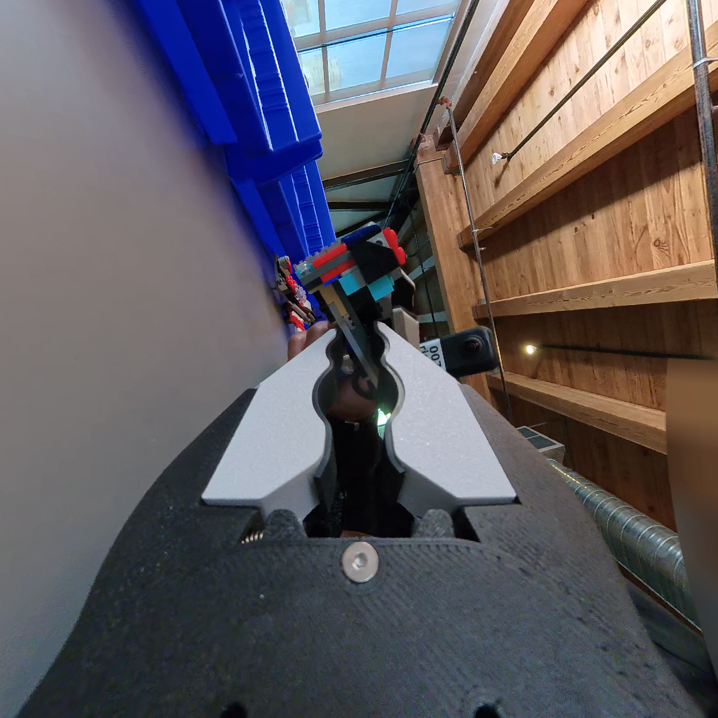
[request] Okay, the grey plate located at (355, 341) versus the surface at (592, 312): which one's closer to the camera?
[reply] grey plate located at (355, 341)
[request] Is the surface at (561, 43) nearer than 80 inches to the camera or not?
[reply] No.
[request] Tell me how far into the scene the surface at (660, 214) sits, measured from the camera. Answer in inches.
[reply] 89
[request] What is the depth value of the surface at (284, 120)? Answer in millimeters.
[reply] 295
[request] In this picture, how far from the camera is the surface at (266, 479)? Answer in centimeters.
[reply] 7
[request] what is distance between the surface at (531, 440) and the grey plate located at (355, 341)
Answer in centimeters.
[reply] 403
